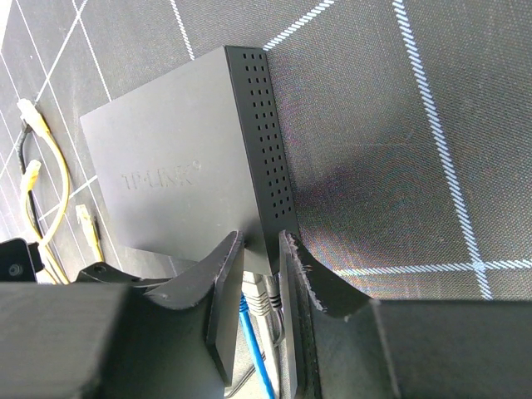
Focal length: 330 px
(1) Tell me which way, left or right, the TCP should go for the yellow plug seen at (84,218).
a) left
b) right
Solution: a
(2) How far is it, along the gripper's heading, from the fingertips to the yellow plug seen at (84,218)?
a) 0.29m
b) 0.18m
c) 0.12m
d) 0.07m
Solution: c
